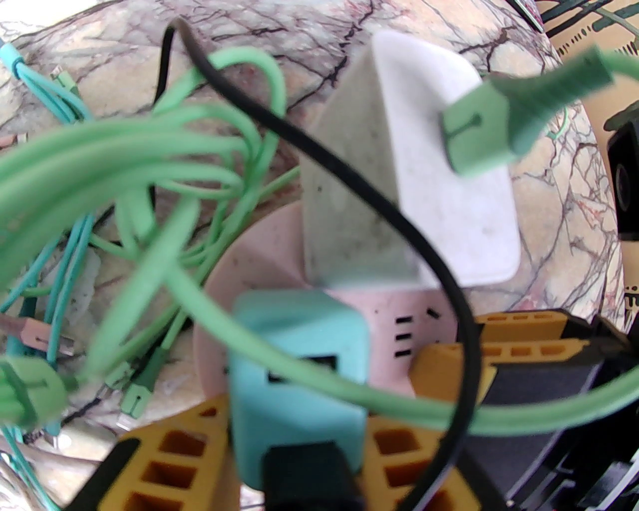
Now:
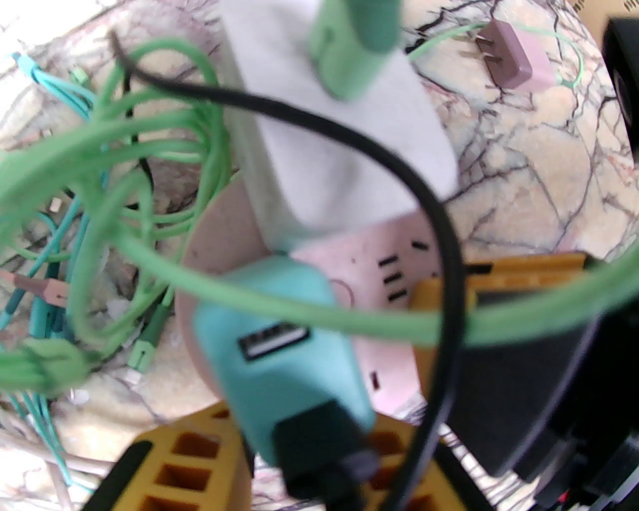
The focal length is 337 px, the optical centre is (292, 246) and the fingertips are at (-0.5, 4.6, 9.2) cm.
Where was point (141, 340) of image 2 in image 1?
[136, 384]
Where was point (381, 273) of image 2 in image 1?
[395, 329]
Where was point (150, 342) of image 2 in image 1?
[145, 387]
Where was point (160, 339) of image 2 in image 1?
[154, 386]
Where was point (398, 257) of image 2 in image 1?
[413, 318]
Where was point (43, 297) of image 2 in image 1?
[19, 338]
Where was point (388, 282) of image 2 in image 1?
[399, 339]
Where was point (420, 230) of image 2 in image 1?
[438, 300]
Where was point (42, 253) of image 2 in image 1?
[18, 286]
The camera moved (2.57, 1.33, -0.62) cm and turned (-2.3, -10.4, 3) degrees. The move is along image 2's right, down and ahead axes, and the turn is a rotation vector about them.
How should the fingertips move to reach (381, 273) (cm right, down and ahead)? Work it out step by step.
Same point in image 1: (395, 329)
Lens distortion: small
Corrected for the turn = (395, 329) rotated by (2.3, 10.4, -3) degrees = (470, 313)
Parallax in x = 470 − 381 = 89 px
Pixels from centre = 470 − 292 = 178 px
Depth = (focal length × move right − pixels from centre × move ahead) / parallax = (337 × 2.57 − 178 × (-0.62)) / 89 = (866.09 − (-110.36)) / 89 = 976.45 / 89 = 11.0 cm
Right of the camera = (x − centre x) × depth / focal length = (381 − 292) × 11.0 / 337 = 2.9 cm
Down from the camera = (y − centre y) × depth / focal length = (273 − 246) × 11.0 / 337 = 0.9 cm
From the fingertips = (right, down, depth) − fingertips = (2.9, 0.9, 11.0) − (-0.5, 4.6, 9.2) = (3.4, -3.7, 1.8) cm
Between the fingers? no
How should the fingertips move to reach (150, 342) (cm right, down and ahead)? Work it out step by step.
Same point in image 1: (145, 387)
Lens distortion: small
Corrected for the turn = (145, 387) rotated by (2.3, 10.4, -3) degrees = (221, 369)
Parallax in x = 221 − 150 = 71 px
Pixels from centre = 221 − 292 = -71 px
Depth = (focal length × move right − pixels from centre × move ahead) / parallax = (337 × 2.57 − (-71) × (-0.62)) / 71 = (866.09 − 44.02) / 71 = 822.07 / 71 = 11.6 cm
Right of the camera ≈ -5.5 cm
Down from the camera ≈ 3.7 cm
From the fingertips = (right, down, depth) − fingertips = (-5.5, 3.7, 11.6) − (-0.5, 4.6, 9.2) = (-5.0, -0.9, 2.4) cm
Between the fingers? no
